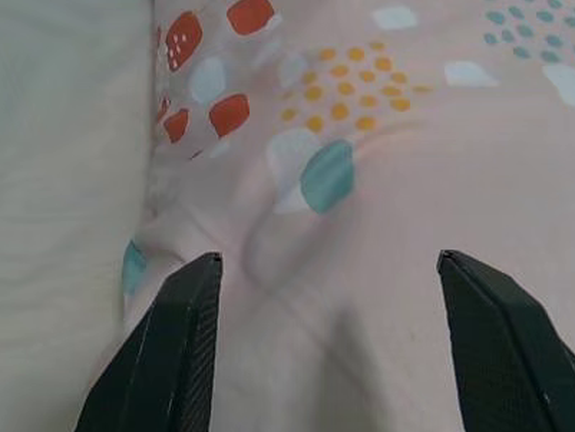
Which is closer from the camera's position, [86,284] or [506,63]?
[506,63]

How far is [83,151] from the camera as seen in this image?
397 mm

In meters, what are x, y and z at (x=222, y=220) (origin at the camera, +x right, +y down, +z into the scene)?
(-0.025, 0.001, 0.224)

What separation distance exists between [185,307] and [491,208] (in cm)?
12.8

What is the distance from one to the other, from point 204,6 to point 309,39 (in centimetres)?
10.7

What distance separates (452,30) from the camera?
0.787 ft

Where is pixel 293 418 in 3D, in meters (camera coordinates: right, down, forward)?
(0.002, 0.057, 0.165)

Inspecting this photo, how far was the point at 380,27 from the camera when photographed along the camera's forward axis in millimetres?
246

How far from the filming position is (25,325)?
323 millimetres

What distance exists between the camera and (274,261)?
0.20m

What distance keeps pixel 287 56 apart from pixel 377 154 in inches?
3.30

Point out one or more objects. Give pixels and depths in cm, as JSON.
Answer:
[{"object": "pillow", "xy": [417, 132], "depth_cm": 20.2}]

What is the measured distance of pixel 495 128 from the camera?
0.669ft

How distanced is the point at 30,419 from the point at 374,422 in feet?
0.69

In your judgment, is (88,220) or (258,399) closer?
(258,399)

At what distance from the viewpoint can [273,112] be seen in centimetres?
23.8

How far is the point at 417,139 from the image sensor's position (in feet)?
0.66
